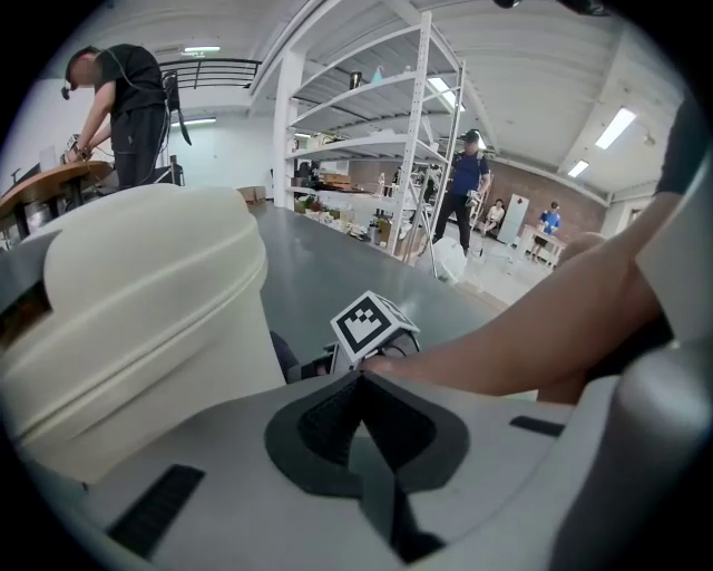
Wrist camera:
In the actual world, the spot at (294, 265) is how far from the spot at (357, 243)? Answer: Roughly 51.4 centimetres.
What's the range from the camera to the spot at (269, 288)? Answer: The camera is 68.6 centimetres from the spot at (269, 288).
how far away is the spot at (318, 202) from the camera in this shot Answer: Roughly 223.1 centimetres from the viewpoint.
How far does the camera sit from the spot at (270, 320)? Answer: Roughly 54.1 centimetres.
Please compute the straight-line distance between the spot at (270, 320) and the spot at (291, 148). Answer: The distance is about 239.5 centimetres.
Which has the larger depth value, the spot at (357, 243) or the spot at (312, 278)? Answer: It's the spot at (357, 243).
